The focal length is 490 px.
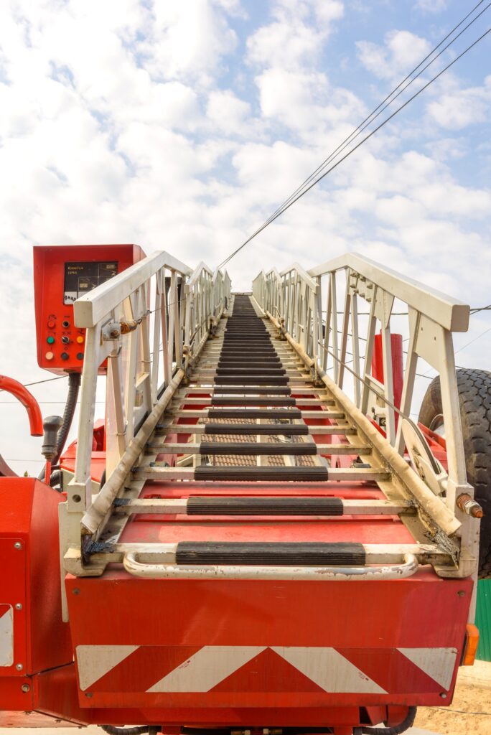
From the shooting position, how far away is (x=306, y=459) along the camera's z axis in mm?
7043

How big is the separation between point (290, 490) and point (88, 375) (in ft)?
4.71

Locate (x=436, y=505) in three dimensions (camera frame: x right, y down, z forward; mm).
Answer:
(952, 691, 2459)

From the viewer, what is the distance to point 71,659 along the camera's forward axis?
7.84ft

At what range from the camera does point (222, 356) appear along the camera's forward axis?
22.2 feet

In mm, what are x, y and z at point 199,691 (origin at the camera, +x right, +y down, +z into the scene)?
(-196, 1393, 2115)

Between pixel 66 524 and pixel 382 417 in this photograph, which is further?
pixel 382 417

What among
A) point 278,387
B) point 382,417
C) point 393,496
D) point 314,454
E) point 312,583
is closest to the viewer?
point 312,583

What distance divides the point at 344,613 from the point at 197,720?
34.9 inches

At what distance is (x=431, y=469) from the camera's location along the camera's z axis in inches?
104

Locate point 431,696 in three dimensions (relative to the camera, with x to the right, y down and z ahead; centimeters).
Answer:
(81, 143, 214)

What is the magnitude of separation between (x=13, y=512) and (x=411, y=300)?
2227mm

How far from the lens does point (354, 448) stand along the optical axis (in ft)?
11.5

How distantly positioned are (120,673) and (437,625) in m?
1.37

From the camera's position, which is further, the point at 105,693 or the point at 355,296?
the point at 355,296

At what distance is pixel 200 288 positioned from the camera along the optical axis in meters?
8.12

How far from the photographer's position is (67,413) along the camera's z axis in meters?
4.88

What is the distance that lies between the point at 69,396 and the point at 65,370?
0.87 ft

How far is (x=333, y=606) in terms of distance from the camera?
2.05 m

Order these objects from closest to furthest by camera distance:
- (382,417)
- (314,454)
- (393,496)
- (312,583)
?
(312,583) < (393,496) < (314,454) < (382,417)

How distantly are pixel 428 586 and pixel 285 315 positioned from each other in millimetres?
7982

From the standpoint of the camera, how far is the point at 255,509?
103 inches

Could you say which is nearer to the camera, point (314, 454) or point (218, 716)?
point (218, 716)
